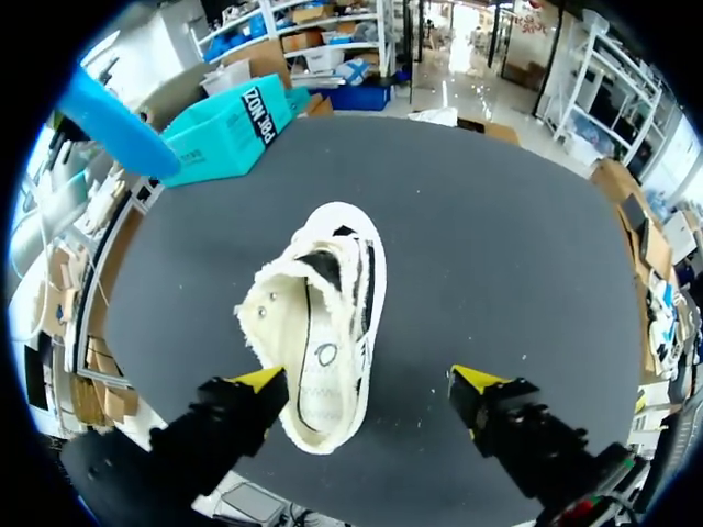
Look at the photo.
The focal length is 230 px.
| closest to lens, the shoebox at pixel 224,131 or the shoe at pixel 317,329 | the shoe |
